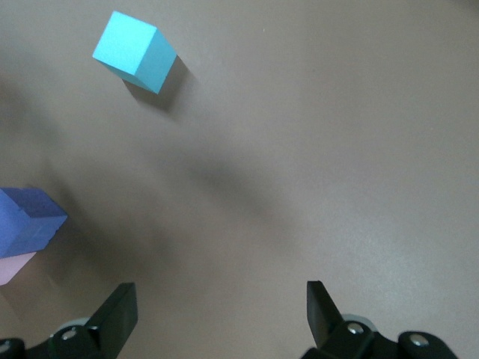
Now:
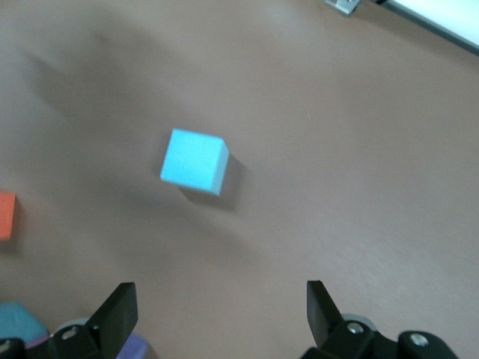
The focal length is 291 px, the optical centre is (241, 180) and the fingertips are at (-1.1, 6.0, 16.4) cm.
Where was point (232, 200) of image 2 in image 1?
[170, 102]
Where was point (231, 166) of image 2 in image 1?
[176, 68]
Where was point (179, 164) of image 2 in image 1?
[112, 45]
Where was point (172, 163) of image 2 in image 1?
[106, 43]
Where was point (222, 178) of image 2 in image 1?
[164, 77]
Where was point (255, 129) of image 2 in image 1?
[206, 35]
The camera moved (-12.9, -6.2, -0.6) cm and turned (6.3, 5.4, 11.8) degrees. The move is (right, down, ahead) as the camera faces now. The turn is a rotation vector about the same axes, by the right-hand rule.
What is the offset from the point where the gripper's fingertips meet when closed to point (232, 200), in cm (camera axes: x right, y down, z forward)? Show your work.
Match in image 1: (170, 102)
Lens distortion: small
Corrected for the turn = (170, 102) rotated by (-6.3, -5.4, -11.8) degrees = (131, 152)
Shift in x = 131 - 232 = -101 px
Pixels from centre = 131 - 241 = -110 px
Depth = (focal length * move right - pixels from centre * move ahead) / shift = (291 * (-12.9) - (-110) * (-0.6)) / (-101) = (-3753.9 - 66) / (-101) = -3819.9 / (-101) = 37.8 cm
Right of the camera = (x - centre x) * depth / focal length = (232 - 241) * 37.8 / 291 = -1.2 cm
Down from the camera = (y - centre y) * depth / focal length = (200 - 180) * 37.8 / 291 = 2.6 cm
Offset = (right, down, depth) - fingertips = (-1.2, 2.6, 37.8) - (-1.1, 6.0, 16.4) = (-0.1, -3.4, 21.4) cm
Between the fingers? no
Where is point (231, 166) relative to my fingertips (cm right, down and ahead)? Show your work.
Match in image 1: (176, 68)
Lens distortion: small
Corrected for the turn = (176, 68) rotated by (-6.3, -5.4, -11.8) degrees = (131, 119)
Shift in x = 131 - 231 = -100 px
Pixels from centre = 131 - 241 = -110 px
Depth = (focal length * move right - pixels from centre * move ahead) / shift = (291 * (-12.9) - (-110) * (-0.6)) / (-100) = (-3753.9 - 66) / (-100) = -3819.9 / (-100) = 38.2 cm
Right of the camera = (x - centre x) * depth / focal length = (231 - 241) * 38.2 / 291 = -1.3 cm
Down from the camera = (y - centre y) * depth / focal length = (166 - 180) * 38.2 / 291 = -1.8 cm
Offset = (right, down, depth) - fingertips = (-1.3, -1.8, 38.2) - (-1.1, 6.0, 16.4) = (-0.2, -7.8, 21.8) cm
Between the fingers? no
